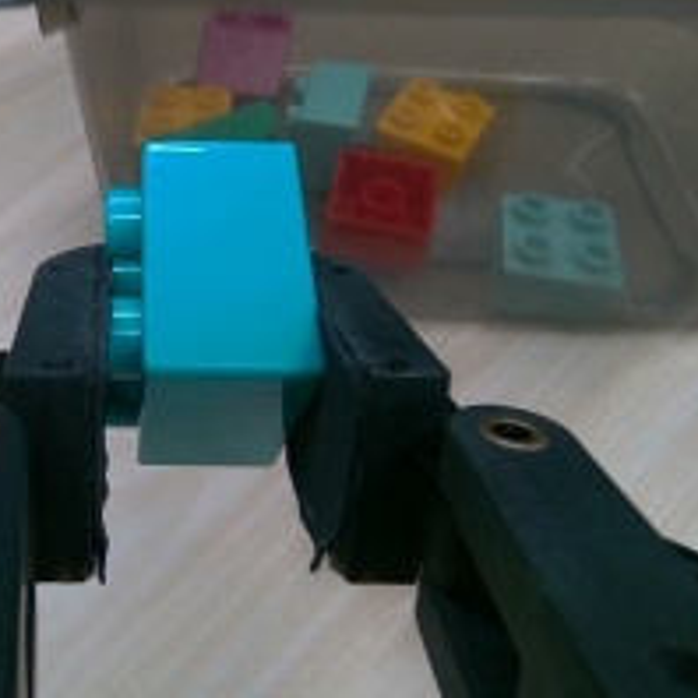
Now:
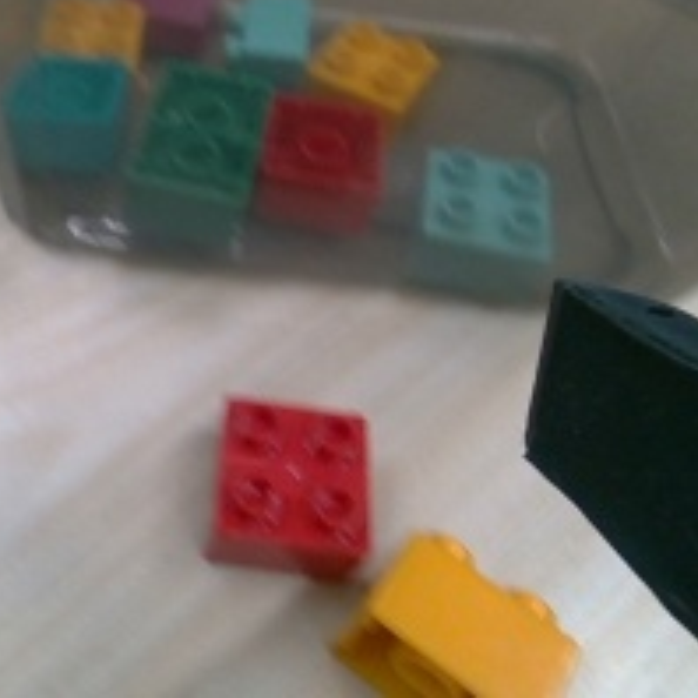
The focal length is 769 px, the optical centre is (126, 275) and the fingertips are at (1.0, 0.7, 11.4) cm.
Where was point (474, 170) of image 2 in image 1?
[545, 211]
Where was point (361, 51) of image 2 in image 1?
[423, 107]
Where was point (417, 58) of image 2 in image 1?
[474, 110]
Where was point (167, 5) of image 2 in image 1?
[243, 82]
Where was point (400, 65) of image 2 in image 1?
[459, 117]
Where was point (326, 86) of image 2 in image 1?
[394, 141]
